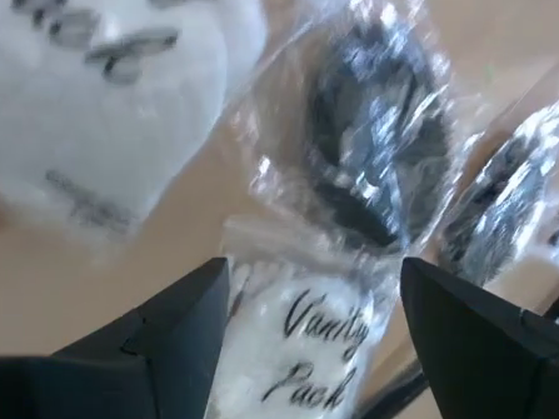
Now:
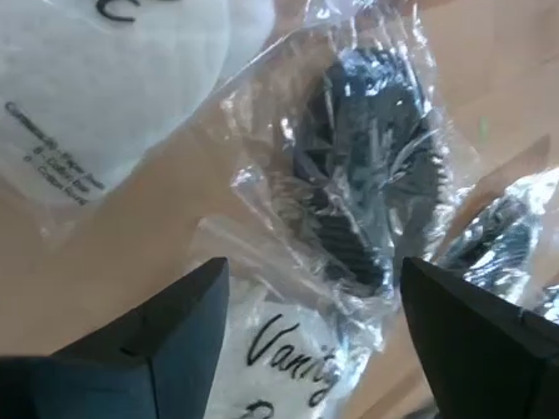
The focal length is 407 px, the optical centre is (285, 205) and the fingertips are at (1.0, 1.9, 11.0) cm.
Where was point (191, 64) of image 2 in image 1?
[196, 97]
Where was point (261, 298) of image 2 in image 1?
[290, 276]
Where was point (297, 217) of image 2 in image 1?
[312, 204]
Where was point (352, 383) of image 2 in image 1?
[380, 332]
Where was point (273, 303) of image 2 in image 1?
[300, 279]
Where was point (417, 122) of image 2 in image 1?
[420, 88]
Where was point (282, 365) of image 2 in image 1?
[315, 331]
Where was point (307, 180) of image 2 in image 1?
[317, 171]
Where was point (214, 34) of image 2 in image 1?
[212, 63]
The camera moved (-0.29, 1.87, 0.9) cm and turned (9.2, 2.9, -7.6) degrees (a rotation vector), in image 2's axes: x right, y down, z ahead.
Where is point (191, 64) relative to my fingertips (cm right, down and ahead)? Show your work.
Match in image 1: (196, 97)
Lens distortion: small
With the camera's turn undone = (196, 97) rotated by (-9.2, -2.9, 7.6) degrees = (188, 152)
Shift in y = 152 - 64 = 88 px
Pixels from centre = 152 - 205 = -53 px
Depth = (focal length * move down - pixels from centre * move ahead) / shift = (407 * 1.87 - (-53) * 0.9) / 88 = (761.09 - (-47.7)) / 88 = 808.79 / 88 = 9.2 cm
Right of the camera = (x - centre x) * depth / focal length = (191 - 285) * 9.2 / 407 = -2.1 cm
Down from the camera = (y - centre y) * depth / focal length = (64 - 205) * 9.2 / 407 = -3.2 cm
From the fingertips = (right, down, depth) - fingertips = (-2.1, -3.2, 9.2) - (1.0, 1.9, 11.0) = (-3.1, -5.1, -1.8) cm
Between the fingers? no
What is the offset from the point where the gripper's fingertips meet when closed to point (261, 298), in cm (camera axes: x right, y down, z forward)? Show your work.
Match in image 1: (290, 276)
Lens distortion: small
With the camera's turn undone = (290, 276) rotated by (-9.2, -2.9, 7.6) degrees = (255, 344)
Shift in y = 344 - 298 = 46 px
Pixels from centre = 344 - 205 = 139 px
Depth = (focal length * move down - pixels from centre * move ahead) / shift = (407 * 1.87 - 139 * 0.9) / 46 = (761.09 - 125.1) / 46 = 635.99 / 46 = 13.8 cm
Right of the camera = (x - centre x) * depth / focal length = (261 - 285) * 13.8 / 407 = -0.8 cm
Down from the camera = (y - centre y) * depth / focal length = (298 - 205) * 13.8 / 407 = 3.2 cm
From the fingertips = (right, down, depth) - fingertips = (-0.8, 3.2, 13.8) - (1.0, 1.9, 11.0) = (-1.8, 1.3, 2.8) cm
Between the fingers? no
